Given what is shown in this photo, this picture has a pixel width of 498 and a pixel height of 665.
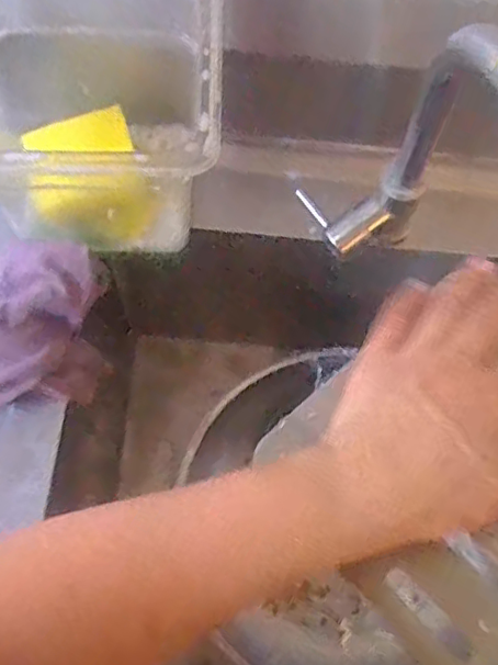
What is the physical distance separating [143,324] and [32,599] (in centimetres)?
41.8

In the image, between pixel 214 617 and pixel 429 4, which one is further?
pixel 429 4

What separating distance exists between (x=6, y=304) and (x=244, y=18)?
31.0cm

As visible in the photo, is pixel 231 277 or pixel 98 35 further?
pixel 231 277

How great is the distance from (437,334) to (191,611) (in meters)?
0.181

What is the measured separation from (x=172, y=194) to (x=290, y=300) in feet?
0.555

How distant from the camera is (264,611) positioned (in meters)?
0.592

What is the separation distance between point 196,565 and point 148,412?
0.424 meters

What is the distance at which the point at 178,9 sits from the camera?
0.446 m

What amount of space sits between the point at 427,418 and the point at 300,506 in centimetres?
7.5

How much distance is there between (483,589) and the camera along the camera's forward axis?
0.300 m

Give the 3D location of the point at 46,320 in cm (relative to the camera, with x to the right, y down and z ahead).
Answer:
(-14.1, -0.8, 45.1)

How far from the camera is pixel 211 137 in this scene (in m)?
0.381

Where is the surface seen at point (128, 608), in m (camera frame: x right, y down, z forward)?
(-0.048, 0.110, 0.252)

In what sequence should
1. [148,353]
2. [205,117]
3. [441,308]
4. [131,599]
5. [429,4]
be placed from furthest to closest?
[148,353] > [429,4] > [205,117] > [441,308] > [131,599]

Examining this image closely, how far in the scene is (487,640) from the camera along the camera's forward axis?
292 mm

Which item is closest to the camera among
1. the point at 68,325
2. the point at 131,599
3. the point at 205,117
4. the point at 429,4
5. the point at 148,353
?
the point at 131,599

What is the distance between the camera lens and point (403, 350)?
0.335 m

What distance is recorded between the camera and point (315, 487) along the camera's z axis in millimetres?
280

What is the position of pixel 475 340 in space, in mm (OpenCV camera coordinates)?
(113, 4, 328)

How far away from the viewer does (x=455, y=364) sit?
1.055 feet

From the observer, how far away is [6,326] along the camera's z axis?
0.443 metres

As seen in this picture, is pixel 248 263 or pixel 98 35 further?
pixel 248 263
